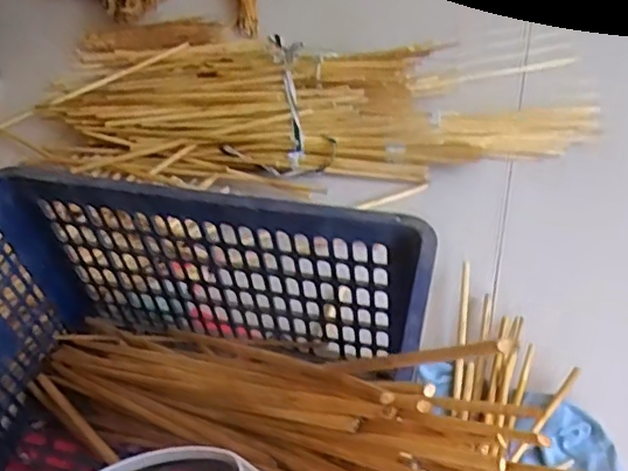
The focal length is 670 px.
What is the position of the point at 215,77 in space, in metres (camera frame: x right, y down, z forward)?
(-0.176, -0.283, 1.202)

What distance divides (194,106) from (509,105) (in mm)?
551

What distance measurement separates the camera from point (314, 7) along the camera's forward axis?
1.698m

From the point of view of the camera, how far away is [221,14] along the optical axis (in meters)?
1.595

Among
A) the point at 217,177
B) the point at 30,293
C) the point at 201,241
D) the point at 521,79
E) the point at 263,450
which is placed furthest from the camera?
the point at 521,79

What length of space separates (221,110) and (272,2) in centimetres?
64.6

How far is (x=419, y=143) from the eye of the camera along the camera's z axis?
1.074m

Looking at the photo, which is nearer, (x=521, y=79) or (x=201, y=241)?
(x=201, y=241)

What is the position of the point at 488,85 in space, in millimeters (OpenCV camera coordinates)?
(310, -267, 1194)

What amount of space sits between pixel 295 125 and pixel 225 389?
1.939 ft

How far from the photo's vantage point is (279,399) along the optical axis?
0.491 meters

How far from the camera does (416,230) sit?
24.33 inches

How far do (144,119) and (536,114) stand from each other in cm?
66.3

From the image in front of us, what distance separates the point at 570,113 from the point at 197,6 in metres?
0.897

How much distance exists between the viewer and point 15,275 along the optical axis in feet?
2.576

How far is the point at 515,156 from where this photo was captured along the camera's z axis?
3.559ft

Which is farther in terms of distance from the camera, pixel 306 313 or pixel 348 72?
pixel 348 72

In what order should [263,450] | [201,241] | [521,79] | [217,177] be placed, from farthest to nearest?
[521,79] → [217,177] → [201,241] → [263,450]

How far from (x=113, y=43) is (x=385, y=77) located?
594 mm

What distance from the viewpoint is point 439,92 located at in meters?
1.181

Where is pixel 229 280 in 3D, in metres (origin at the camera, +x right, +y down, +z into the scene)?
(-0.098, 0.052, 0.777)

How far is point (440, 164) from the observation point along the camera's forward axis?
1.062 m

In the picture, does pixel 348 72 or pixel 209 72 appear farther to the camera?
pixel 209 72
